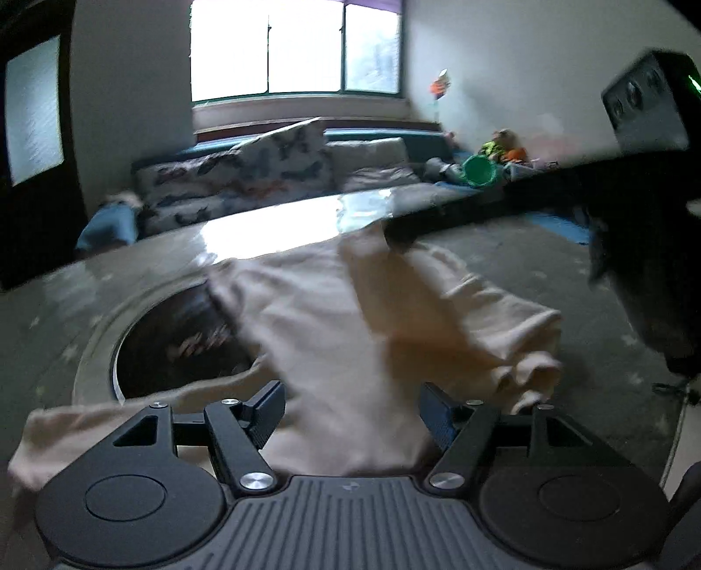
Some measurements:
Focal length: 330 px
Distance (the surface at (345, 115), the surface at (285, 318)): 110.2 in
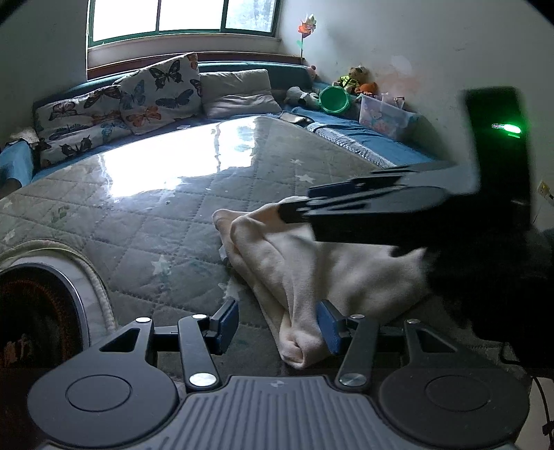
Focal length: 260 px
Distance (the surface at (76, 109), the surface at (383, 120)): 81.9 in
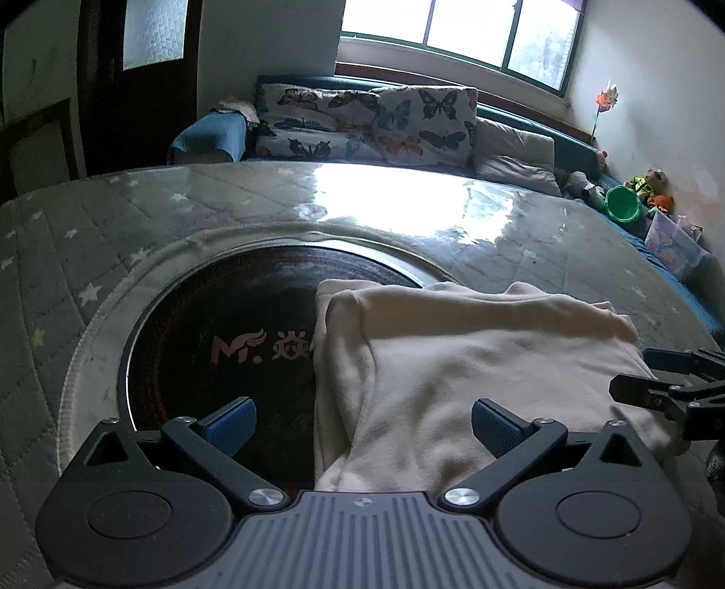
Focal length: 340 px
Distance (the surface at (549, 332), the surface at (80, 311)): 14.4 in
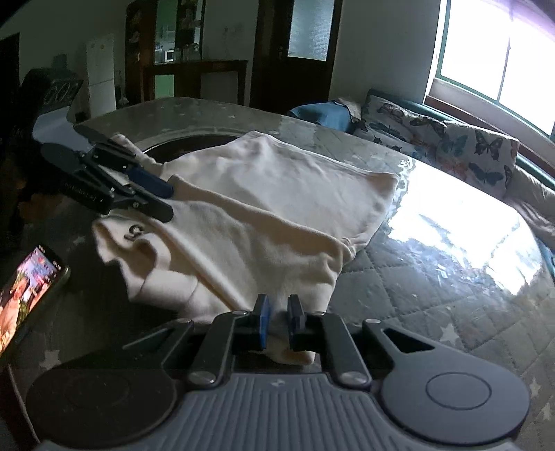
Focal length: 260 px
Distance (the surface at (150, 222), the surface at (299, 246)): 5.4 in
